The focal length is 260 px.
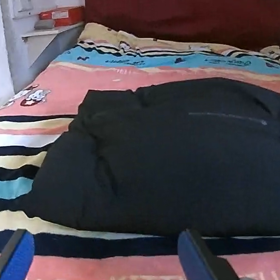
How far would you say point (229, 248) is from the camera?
31.7 centimetres

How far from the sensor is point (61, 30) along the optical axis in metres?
1.419

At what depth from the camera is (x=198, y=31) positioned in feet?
5.403

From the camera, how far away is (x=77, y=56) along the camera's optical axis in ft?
4.439

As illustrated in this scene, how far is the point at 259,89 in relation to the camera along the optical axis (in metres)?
0.442

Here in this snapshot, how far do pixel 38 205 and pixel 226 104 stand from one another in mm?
324

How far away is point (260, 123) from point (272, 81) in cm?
89.6

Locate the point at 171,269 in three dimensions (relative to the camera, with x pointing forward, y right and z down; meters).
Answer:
(0.291, 0.043, 0.156)

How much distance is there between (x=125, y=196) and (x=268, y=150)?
0.212 metres

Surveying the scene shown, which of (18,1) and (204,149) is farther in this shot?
(18,1)

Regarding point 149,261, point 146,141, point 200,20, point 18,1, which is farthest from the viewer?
point 200,20

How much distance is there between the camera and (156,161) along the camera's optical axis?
341mm

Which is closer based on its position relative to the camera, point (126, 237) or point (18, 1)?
point (126, 237)

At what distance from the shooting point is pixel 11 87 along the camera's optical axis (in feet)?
4.461

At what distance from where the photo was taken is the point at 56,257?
0.977ft

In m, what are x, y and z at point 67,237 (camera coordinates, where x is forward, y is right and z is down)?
(0.328, -0.097, 0.132)

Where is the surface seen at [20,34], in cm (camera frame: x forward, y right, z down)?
(136.3, -69.0, -65.1)

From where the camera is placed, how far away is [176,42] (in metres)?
1.649

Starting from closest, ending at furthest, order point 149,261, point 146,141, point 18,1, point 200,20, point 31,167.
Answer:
point 149,261, point 146,141, point 31,167, point 18,1, point 200,20

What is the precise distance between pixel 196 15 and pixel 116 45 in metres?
0.597

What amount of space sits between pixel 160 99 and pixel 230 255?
0.278 m

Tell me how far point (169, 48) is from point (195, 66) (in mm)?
386

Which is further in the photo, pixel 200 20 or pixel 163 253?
pixel 200 20
